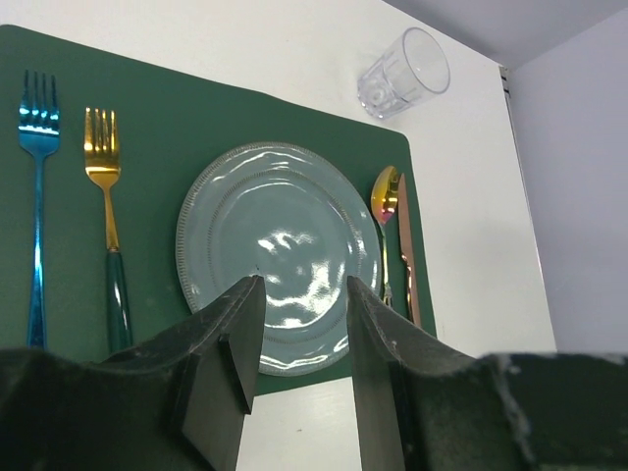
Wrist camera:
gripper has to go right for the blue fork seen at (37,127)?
No
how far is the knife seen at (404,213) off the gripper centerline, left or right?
4.4 in right
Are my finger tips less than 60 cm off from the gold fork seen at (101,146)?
Yes
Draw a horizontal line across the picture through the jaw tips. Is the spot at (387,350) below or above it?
Below
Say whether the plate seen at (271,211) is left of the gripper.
Yes
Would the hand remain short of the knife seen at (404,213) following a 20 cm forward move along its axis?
Yes
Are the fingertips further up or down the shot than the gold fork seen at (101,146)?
Down
